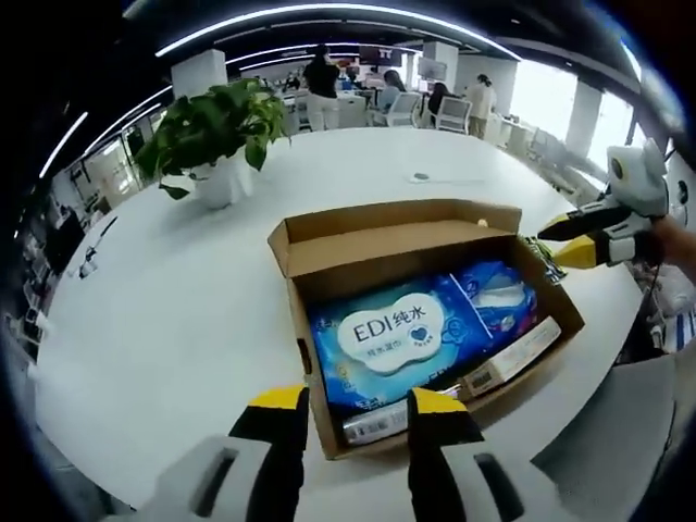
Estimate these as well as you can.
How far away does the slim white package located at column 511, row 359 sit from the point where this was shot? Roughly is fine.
Around 171mm
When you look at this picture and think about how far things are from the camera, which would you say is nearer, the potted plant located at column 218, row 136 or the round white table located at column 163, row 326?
The round white table
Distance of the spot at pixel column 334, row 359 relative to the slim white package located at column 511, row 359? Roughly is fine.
Around 169mm
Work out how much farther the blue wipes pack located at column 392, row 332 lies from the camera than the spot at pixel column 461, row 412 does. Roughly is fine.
Around 138mm
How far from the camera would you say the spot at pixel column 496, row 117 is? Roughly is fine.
Around 2472mm
